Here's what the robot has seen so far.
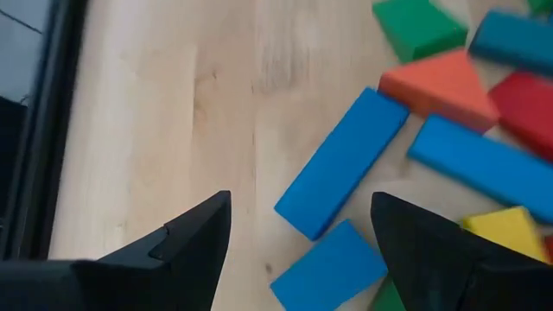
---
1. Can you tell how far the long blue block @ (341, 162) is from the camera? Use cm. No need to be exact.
Estimated at 15 centimeters.
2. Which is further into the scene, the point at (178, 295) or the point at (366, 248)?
I'd go with the point at (366, 248).
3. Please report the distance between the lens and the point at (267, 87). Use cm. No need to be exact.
Close to 19 centimeters.
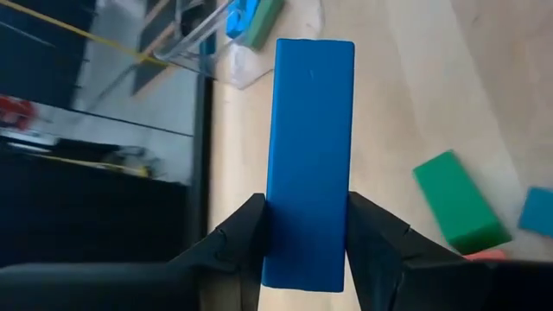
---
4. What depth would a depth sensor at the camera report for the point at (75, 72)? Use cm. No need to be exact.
Looks like 420 centimeters.
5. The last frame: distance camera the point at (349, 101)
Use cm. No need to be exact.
Looks like 10 centimeters.
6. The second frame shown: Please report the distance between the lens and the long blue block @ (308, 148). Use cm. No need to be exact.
The camera is 10 centimeters from the long blue block @ (308, 148).
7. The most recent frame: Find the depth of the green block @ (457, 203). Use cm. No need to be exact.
Its depth is about 17 centimeters.
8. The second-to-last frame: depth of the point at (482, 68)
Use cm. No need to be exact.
That's 16 centimeters.
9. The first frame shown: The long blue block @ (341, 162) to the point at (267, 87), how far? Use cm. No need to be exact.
Close to 8 centimeters.
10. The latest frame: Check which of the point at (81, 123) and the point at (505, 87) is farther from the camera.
The point at (81, 123) is deeper.
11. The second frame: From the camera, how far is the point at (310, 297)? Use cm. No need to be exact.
About 23 centimeters from the camera.
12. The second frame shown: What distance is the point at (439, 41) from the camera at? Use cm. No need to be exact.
Close to 21 centimeters.
